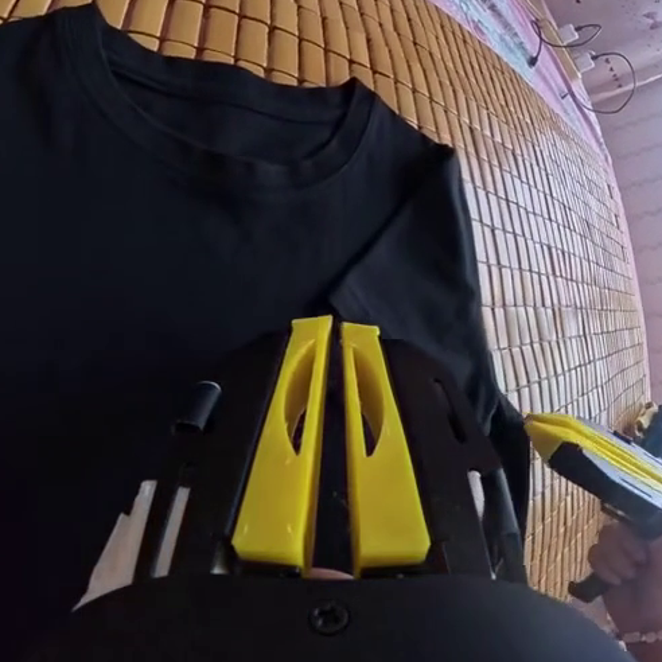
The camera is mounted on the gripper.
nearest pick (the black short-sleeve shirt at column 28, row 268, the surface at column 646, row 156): The black short-sleeve shirt at column 28, row 268
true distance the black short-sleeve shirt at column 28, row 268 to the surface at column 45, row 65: 10.3 centimetres
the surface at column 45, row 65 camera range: 12.3 centimetres
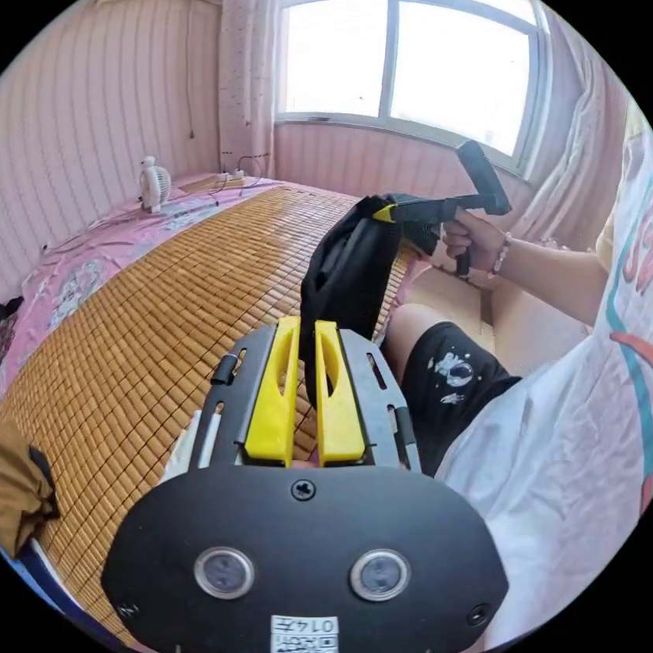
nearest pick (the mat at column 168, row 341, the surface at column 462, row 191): The mat at column 168, row 341
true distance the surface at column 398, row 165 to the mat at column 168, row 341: 152.8 centimetres
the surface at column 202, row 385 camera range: 35.5 centimetres
